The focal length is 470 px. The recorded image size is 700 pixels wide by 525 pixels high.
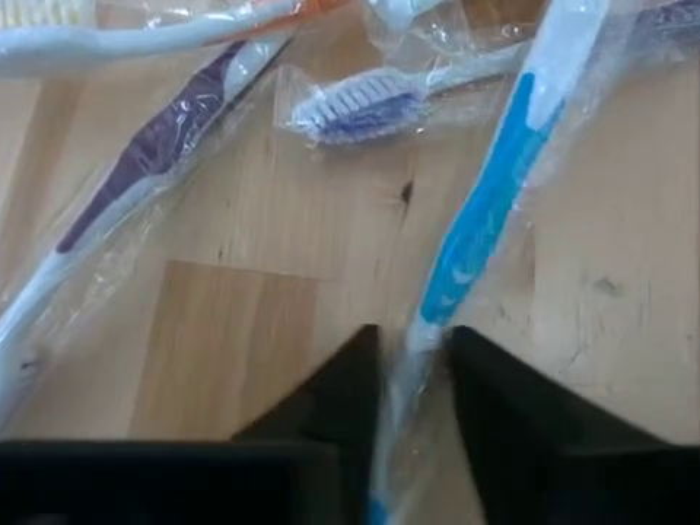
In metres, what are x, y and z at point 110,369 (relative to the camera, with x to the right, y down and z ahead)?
(-0.052, 0.023, 0.104)

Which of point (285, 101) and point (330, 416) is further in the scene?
point (285, 101)

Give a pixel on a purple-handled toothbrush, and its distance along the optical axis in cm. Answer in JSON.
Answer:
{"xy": [145, 153], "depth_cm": 11.1}

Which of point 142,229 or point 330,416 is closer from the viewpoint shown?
point 330,416

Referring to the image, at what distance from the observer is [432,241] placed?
108mm

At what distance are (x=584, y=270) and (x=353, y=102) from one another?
66 millimetres

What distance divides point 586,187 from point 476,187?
0.03 m

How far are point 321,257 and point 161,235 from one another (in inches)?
1.47

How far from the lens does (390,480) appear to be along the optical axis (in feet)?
0.32

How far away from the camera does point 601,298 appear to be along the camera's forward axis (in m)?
0.10

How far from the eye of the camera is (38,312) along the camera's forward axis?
0.11 m

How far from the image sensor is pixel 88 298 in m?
0.11

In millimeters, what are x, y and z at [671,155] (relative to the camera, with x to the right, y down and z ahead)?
(80, -27, 113)

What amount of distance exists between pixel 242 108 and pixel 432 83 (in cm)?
4.7

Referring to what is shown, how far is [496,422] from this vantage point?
0.250 ft

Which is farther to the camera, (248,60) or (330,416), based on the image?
(248,60)

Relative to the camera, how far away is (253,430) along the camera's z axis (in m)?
0.06

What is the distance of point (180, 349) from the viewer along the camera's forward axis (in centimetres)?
10.5

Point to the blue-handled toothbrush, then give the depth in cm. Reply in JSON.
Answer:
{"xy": [480, 219], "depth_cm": 10.2}
